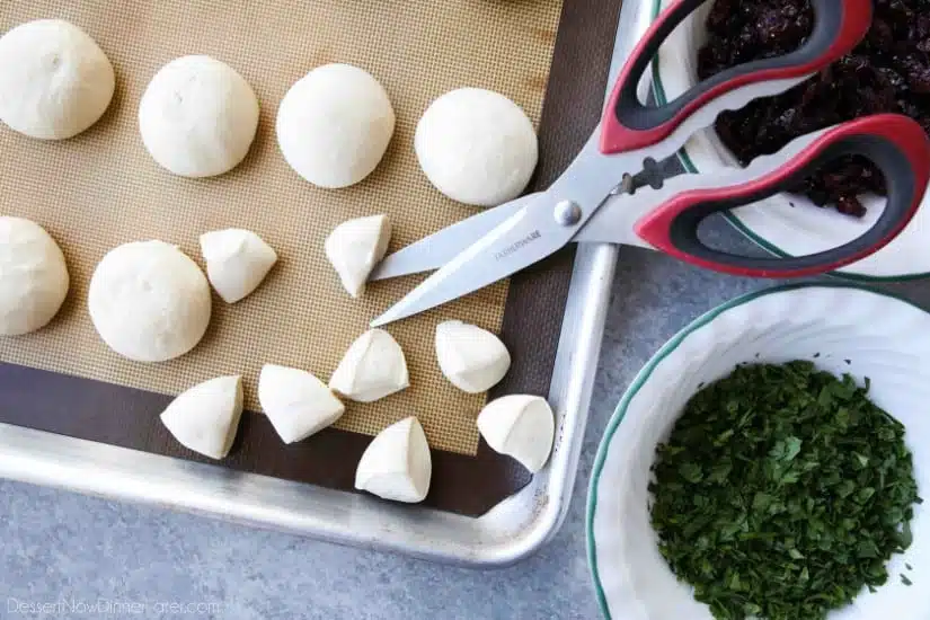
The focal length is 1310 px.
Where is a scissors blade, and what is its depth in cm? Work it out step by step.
Location: (488, 258)
Edges: (373, 326), (554, 220)
Apparent size = √((554 − 373)² + (326 − 220)²) = 210 px
Real size ≈ 8.0 cm
Distance = focal length × real size ÷ apparent size = 1310 × 8.0 ÷ 210 = 49.9 cm
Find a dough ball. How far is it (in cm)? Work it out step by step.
Location: (335, 125)
Edges: (315, 184), (355, 67)
Apparent size = √((355 − 315)² + (184 − 67)²) = 124 px
Real size ≈ 4.8 cm
Distance = focal length × real size ÷ apparent size = 1310 × 4.8 ÷ 124 = 50.7 cm
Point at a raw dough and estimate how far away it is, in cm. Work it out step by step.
Location: (149, 301)
Edges: (100, 260), (198, 342)
Apparent size = √((198 − 100)² + (342 − 260)²) = 128 px
Real size ≈ 5.0 cm
Distance = focal length × real size ÷ apparent size = 1310 × 5.0 ÷ 128 = 51.2 cm
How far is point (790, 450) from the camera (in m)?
0.51
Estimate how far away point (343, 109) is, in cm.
50.8
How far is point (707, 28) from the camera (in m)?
0.49
